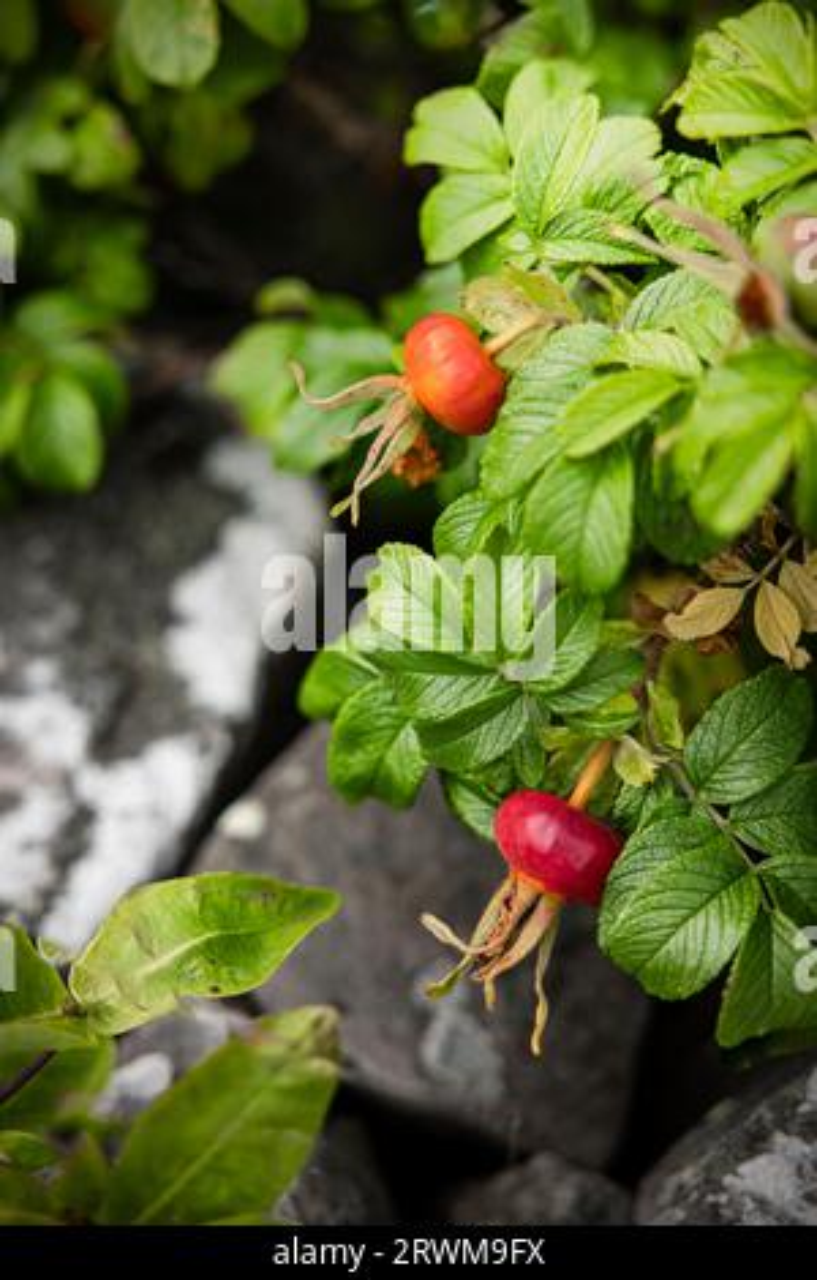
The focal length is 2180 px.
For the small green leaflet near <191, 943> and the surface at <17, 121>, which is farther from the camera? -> the surface at <17, 121>
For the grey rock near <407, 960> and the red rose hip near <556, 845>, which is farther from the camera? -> the grey rock
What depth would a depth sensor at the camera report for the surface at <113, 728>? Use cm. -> roughly 60.6 cm
